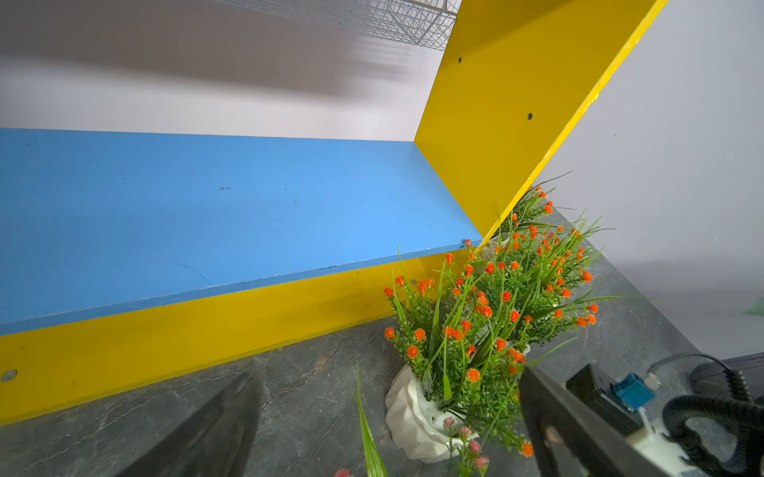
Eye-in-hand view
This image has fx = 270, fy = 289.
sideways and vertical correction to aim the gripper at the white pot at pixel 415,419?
2.8cm to the right and 16.8cm down should do it.
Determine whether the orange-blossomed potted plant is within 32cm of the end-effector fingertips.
yes
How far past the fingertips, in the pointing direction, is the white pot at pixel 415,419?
Still 8.7cm.
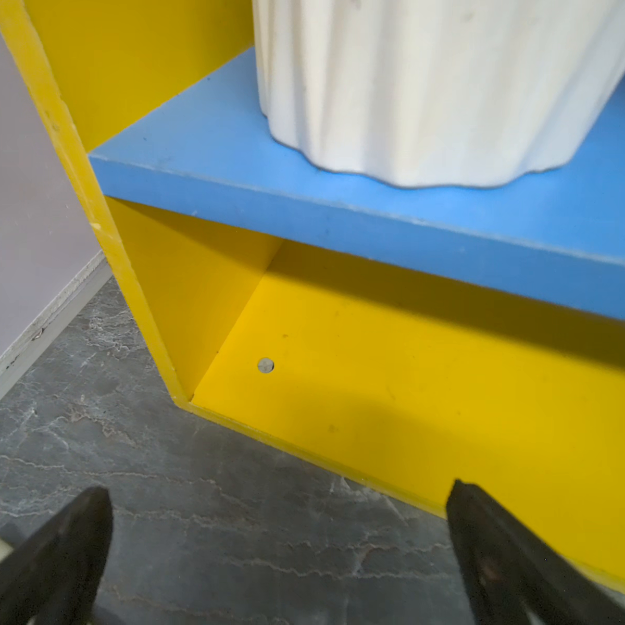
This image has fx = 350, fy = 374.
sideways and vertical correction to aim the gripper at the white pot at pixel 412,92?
2.8cm to the right and 9.2cm up should do it.
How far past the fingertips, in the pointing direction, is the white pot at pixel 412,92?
Still 1.7cm.
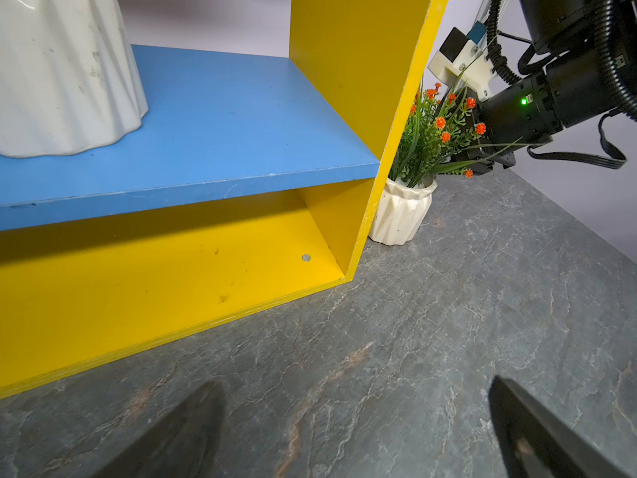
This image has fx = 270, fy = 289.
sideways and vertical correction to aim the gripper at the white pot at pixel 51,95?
13.5cm to the left and 8.7cm up should do it.
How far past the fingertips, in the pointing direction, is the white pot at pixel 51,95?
Still 7.5cm.
